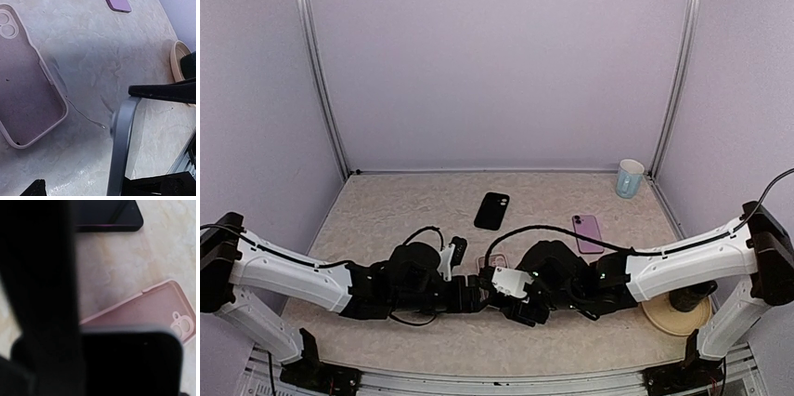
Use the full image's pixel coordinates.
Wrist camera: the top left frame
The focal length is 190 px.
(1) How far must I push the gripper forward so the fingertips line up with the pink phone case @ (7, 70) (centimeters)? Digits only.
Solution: 10.4
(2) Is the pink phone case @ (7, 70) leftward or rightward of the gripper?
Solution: left
